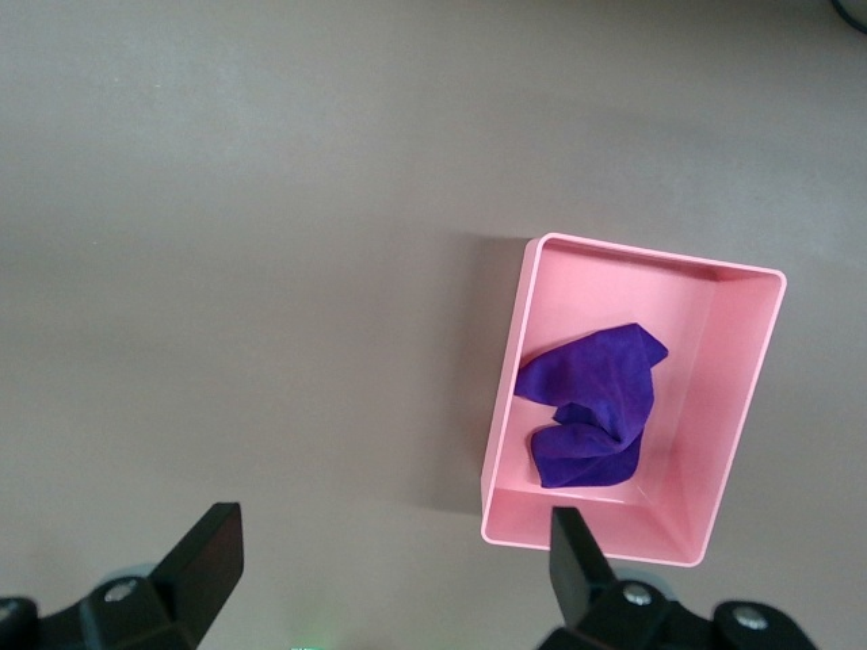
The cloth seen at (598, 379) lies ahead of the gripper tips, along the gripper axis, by 40 centimetres.
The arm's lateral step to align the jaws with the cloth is 19 centimetres right.
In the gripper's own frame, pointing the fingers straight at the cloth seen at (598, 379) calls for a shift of 19 centimetres right and 4 centimetres down.
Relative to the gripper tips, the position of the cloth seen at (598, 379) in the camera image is higher.
